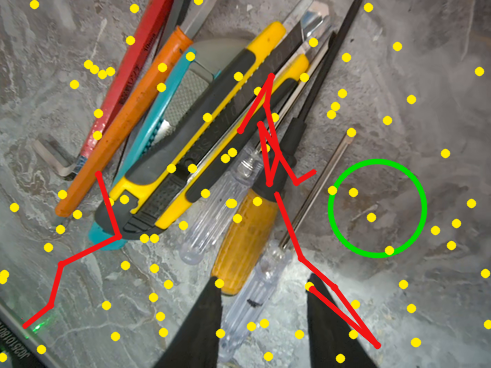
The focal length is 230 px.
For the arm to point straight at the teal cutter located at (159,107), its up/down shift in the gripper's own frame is two inches up.
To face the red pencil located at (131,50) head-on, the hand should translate three inches to the left and three inches up.
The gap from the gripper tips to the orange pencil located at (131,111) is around five inches.
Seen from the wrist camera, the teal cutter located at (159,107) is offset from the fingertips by two inches to the left.
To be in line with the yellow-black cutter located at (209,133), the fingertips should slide one inch to the left.
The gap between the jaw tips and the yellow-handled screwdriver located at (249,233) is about one inch.
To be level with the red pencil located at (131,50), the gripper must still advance four inches.
